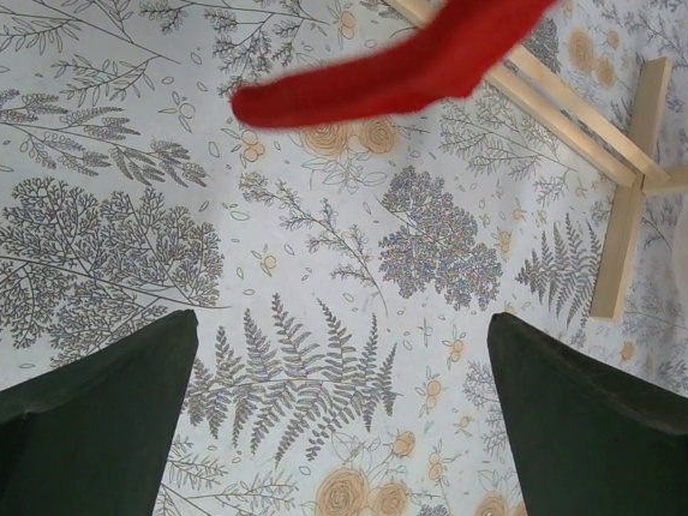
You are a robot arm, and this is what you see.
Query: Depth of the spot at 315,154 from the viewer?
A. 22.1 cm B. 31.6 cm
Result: B
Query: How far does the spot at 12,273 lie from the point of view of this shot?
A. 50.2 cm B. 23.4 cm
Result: B
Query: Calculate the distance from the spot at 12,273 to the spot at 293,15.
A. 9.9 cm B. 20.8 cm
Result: B
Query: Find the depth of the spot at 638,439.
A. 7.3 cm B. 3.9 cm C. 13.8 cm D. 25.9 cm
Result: A
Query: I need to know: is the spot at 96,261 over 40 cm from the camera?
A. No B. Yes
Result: A
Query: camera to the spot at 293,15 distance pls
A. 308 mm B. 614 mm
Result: A
